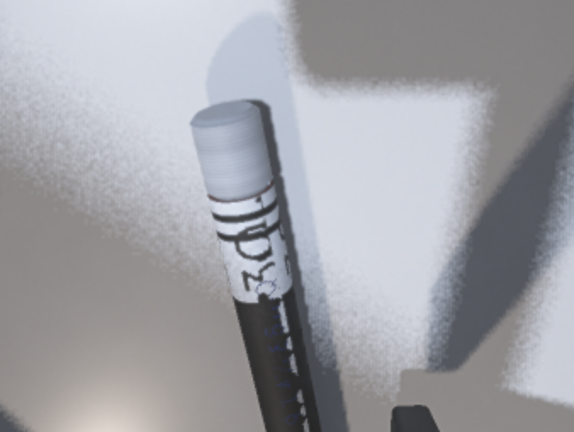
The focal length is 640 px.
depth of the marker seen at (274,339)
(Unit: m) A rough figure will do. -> About 0.11 metres.
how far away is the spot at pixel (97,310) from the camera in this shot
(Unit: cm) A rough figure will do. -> About 12 centimetres.
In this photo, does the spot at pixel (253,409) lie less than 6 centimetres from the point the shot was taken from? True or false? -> false
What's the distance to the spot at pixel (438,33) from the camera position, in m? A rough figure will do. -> Approximately 0.10 metres.
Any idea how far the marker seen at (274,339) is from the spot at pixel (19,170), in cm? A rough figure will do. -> It's about 5 centimetres.
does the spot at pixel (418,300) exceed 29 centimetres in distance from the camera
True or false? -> false
